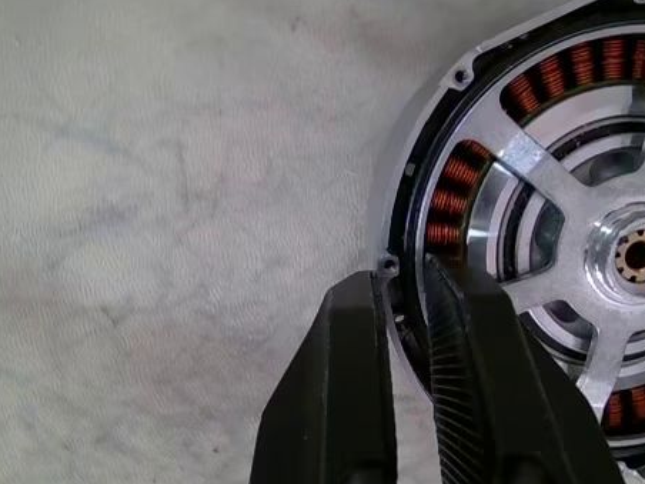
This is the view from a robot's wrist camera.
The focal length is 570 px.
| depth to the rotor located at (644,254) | 11 centimetres |
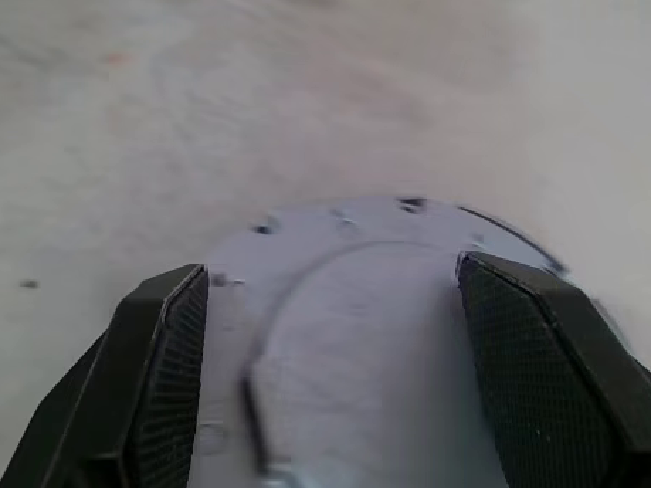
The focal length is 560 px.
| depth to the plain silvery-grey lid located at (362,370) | 9 centimetres |
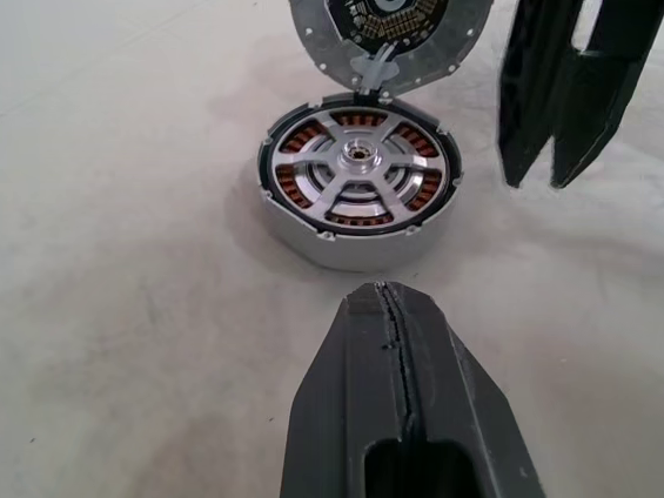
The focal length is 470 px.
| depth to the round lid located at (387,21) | 19 centimetres |
